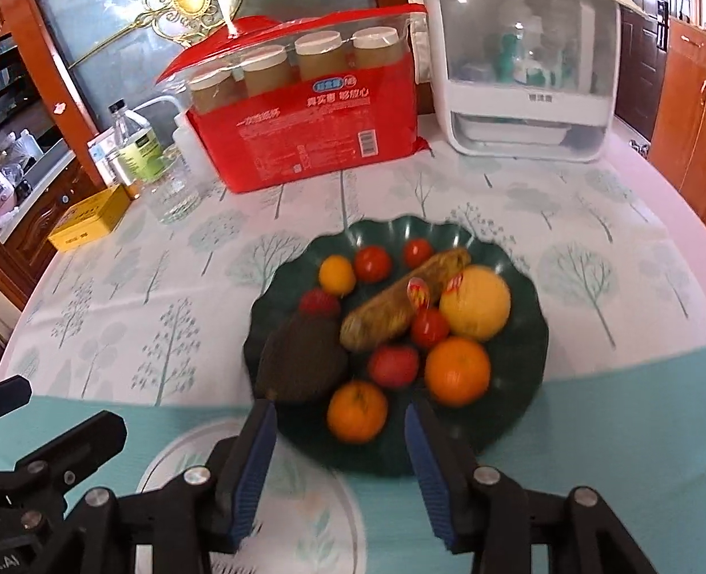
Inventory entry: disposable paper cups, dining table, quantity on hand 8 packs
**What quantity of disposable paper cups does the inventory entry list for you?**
The entry lists 8 packs.

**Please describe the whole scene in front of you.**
A dark green plate with a wavy rim holds a mix of fruit on a table covered with a tree-patterned cloth. Behind it are a red pack of cups, a white container with a clear front, a bottle, a glass and a yellow box. Black gripper fingers reach in from the bottom, and wooden cabinets are visible at the sides of the room.

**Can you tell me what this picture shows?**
It shows a table with a plate of assorted fruit on it, seen from just behind a black two-fingered gripper, with some household items further back.

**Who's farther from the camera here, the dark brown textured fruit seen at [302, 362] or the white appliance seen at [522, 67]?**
the white appliance

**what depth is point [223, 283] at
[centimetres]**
36.2cm

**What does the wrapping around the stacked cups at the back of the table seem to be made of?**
It seems to be made of thin plastic, partly red and partly clear.

